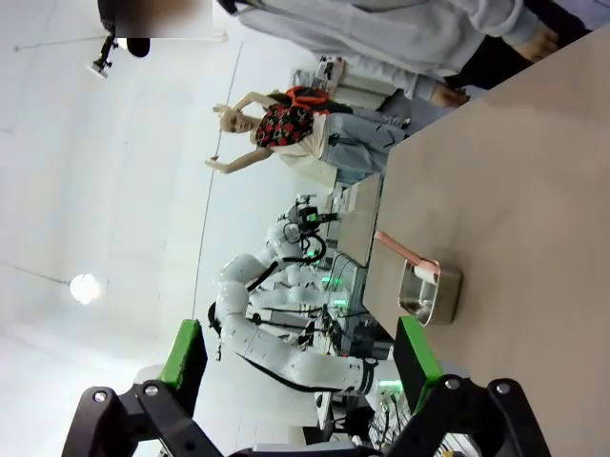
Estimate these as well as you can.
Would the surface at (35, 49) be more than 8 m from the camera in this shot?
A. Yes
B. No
B.
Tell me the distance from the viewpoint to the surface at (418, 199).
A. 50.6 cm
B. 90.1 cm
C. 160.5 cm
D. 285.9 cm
B.
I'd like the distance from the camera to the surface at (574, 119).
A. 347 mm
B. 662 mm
A.
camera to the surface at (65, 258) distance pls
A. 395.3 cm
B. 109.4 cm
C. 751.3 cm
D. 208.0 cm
A.
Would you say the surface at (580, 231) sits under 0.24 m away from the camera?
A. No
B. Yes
A.
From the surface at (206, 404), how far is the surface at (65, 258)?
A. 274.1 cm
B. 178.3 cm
A.
